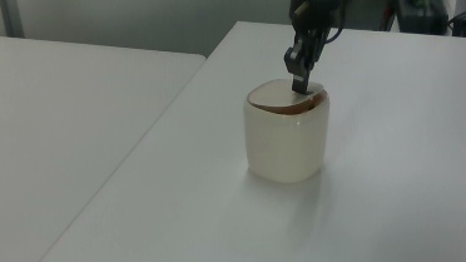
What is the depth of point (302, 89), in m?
1.242
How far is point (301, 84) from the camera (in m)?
1.229
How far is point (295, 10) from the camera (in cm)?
113.7
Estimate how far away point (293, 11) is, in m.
1.141
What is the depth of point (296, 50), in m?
1.156
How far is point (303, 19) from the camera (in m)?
1.133
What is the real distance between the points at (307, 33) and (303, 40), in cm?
1.2
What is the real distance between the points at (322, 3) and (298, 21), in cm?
4.6
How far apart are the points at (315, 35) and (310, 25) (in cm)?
4.1
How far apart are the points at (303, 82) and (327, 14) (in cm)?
13.5
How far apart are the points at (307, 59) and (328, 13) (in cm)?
9.0
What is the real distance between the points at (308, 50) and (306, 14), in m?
0.066
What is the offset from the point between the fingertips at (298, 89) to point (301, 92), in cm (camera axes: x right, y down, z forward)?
0.3, 0.6, -0.9
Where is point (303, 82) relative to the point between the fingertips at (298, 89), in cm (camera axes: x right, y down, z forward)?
0.5, -0.8, -2.2
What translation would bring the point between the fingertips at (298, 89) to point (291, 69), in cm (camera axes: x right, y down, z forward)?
-2.0, -2.1, -5.8
